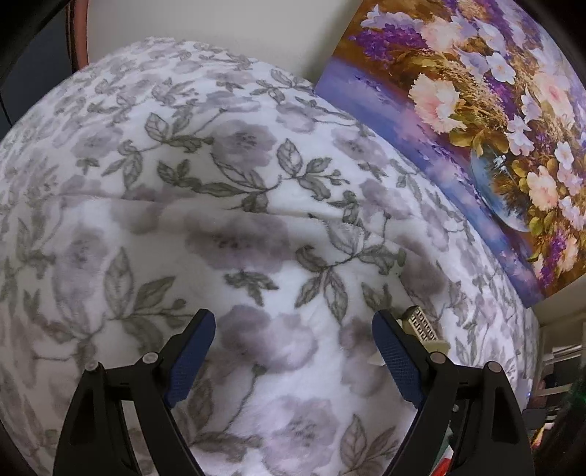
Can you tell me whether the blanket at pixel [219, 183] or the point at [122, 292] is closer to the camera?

point at [122, 292]

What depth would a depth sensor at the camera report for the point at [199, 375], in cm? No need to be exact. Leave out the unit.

12

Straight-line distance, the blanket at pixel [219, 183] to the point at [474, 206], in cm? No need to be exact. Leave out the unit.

34

